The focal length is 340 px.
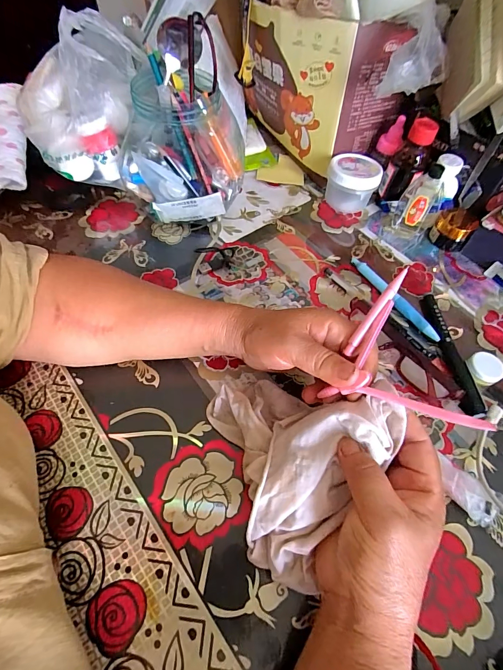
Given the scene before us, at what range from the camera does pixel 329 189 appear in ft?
1.518

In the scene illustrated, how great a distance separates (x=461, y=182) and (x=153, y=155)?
365 mm

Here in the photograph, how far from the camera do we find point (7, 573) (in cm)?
17.3

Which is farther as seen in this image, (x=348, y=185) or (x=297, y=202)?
(x=297, y=202)

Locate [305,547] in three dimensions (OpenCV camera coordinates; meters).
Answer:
(0.034, 0.135, 0.213)

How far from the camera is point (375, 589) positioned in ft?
0.574

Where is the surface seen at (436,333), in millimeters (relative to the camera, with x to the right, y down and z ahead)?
(188, -1, 343)

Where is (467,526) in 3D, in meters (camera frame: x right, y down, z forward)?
(0.166, 0.147, 0.259)

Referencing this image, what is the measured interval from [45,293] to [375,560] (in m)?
0.295

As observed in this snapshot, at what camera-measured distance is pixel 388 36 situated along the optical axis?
35.0cm

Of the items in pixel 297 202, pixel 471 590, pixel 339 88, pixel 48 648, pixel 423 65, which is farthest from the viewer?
pixel 297 202

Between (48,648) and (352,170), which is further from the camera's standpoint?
(352,170)

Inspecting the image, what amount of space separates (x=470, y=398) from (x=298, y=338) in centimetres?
19.0

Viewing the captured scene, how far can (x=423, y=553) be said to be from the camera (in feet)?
0.605

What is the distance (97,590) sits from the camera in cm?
22.7

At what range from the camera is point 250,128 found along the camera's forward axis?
20.65 inches

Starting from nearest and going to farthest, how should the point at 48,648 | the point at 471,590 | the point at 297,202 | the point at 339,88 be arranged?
the point at 48,648 → the point at 471,590 → the point at 339,88 → the point at 297,202

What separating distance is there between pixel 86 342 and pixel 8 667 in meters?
0.195

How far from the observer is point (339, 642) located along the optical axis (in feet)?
0.589

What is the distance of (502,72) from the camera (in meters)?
0.319

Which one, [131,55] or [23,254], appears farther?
[131,55]

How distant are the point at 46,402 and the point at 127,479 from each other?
0.103 metres

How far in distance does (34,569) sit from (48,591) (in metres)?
0.015
